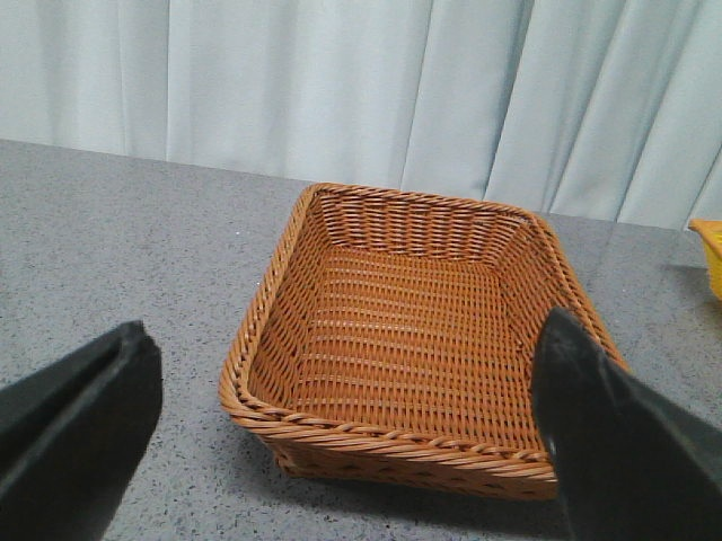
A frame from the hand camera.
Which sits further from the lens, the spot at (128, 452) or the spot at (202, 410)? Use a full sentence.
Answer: Between the spot at (128, 452) and the spot at (202, 410), the one that lies farther from the camera is the spot at (202, 410).
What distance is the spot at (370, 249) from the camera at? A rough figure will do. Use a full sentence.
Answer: In this image, the depth of the spot at (370, 249) is roughly 567 mm.
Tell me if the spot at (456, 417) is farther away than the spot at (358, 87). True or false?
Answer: False.
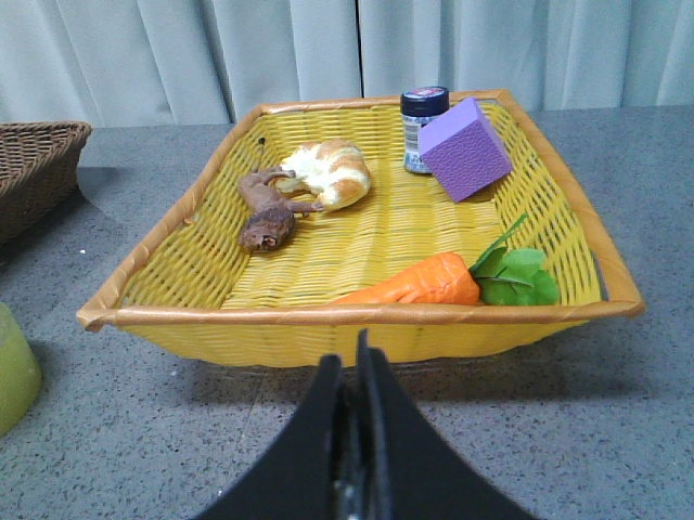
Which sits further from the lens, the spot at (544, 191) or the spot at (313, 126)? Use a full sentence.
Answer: Between the spot at (544, 191) and the spot at (313, 126), the one that lies farther from the camera is the spot at (313, 126).
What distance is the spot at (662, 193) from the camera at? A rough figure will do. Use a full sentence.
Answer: In this image, the depth of the spot at (662, 193) is roughly 501 mm.
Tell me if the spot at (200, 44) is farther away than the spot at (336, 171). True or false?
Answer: True.
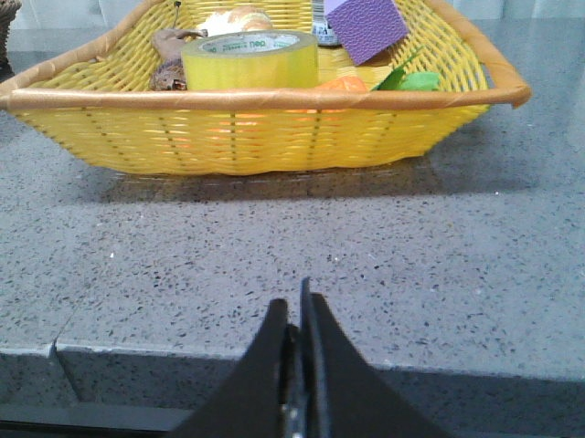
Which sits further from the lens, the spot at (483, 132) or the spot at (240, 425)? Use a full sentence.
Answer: Between the spot at (483, 132) and the spot at (240, 425), the one that lies farther from the camera is the spot at (483, 132).
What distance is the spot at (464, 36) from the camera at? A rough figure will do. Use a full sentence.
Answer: In this image, the depth of the spot at (464, 36) is roughly 320 mm.
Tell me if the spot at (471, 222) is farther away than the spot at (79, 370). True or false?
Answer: True.
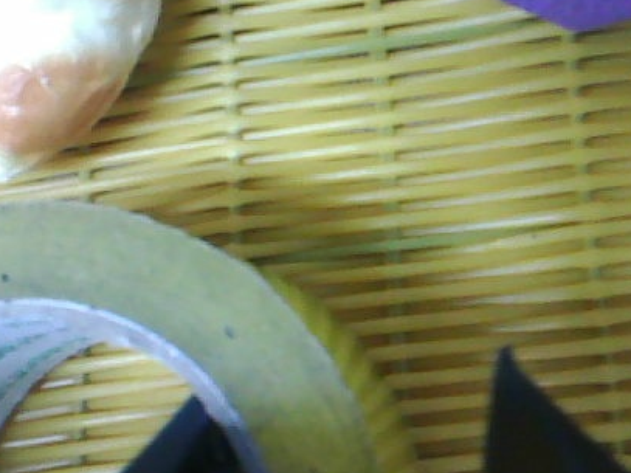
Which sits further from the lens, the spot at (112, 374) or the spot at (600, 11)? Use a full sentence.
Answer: Between the spot at (112, 374) and the spot at (600, 11), the one that lies farther from the camera is the spot at (112, 374).
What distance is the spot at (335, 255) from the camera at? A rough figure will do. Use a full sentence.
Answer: In this image, the depth of the spot at (335, 255) is roughly 157 mm.
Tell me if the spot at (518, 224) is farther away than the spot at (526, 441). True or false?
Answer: True.
